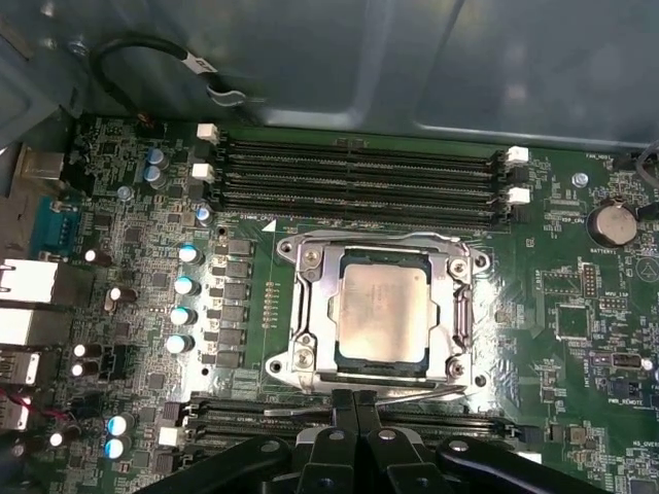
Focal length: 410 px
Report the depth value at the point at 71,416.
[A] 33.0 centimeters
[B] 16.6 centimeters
[B] 16.6 centimeters
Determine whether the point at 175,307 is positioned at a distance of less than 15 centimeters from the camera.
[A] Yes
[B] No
[B] No
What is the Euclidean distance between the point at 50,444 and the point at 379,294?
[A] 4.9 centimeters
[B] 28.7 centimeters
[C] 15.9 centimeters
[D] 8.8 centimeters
[C] 15.9 centimeters
